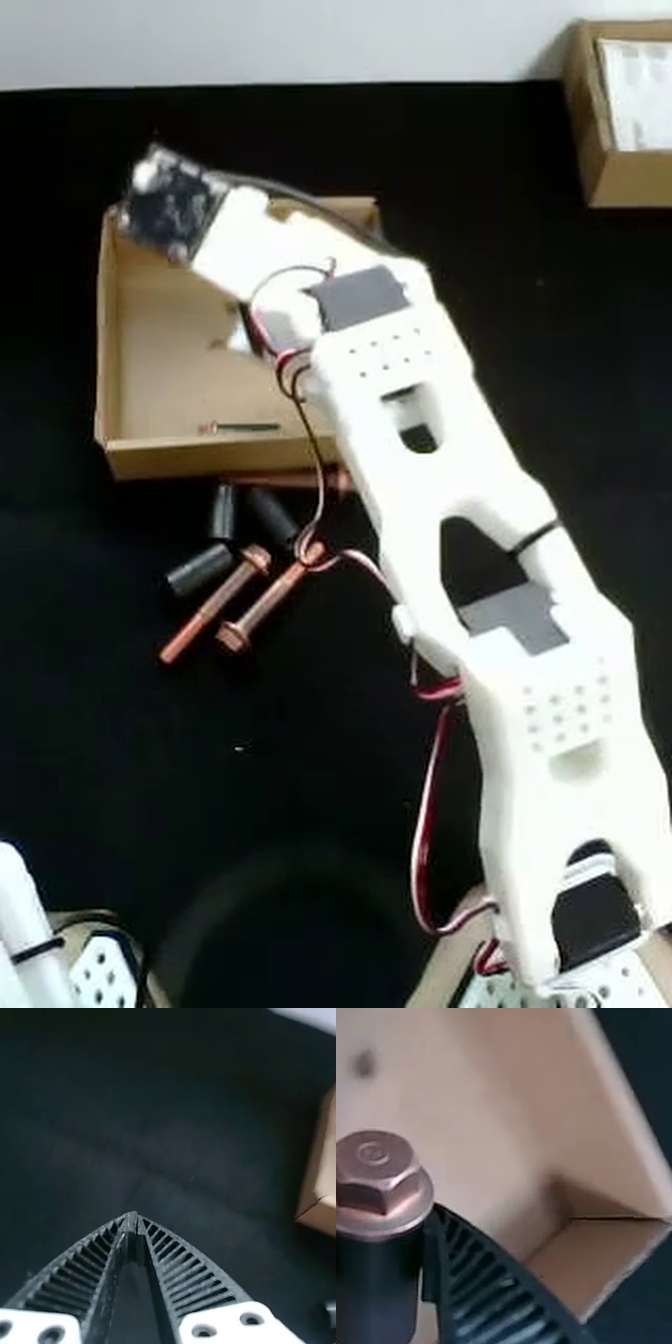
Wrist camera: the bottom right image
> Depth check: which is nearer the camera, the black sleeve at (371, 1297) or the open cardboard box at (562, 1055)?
black sleeve
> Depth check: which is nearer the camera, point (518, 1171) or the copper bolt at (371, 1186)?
copper bolt at (371, 1186)
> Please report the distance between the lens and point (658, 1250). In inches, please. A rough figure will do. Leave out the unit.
11
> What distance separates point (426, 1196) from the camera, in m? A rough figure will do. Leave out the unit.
0.12
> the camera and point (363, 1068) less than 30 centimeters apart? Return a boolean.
True
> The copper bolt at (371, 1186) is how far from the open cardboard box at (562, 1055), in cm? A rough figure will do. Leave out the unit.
13
